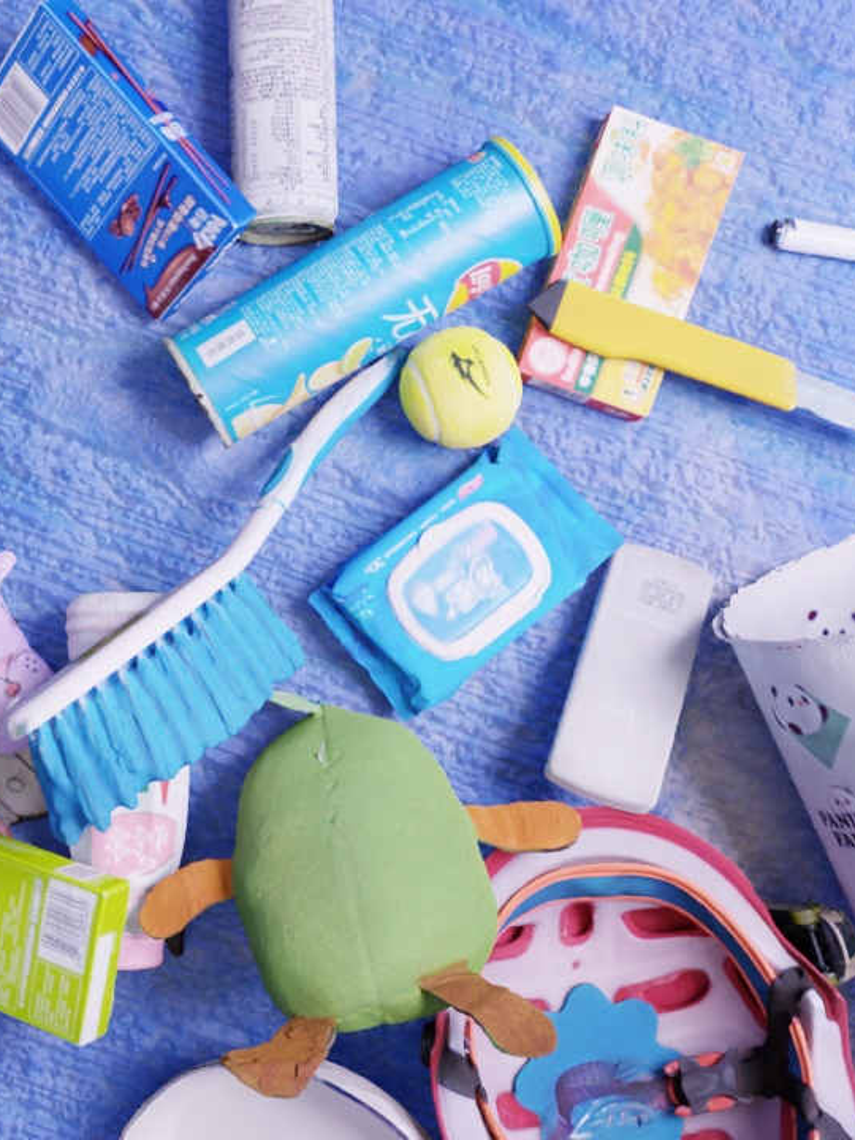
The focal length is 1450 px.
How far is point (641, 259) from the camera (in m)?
0.789
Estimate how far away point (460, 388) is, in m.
0.753
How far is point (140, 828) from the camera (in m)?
0.745
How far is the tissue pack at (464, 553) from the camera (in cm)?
79.1
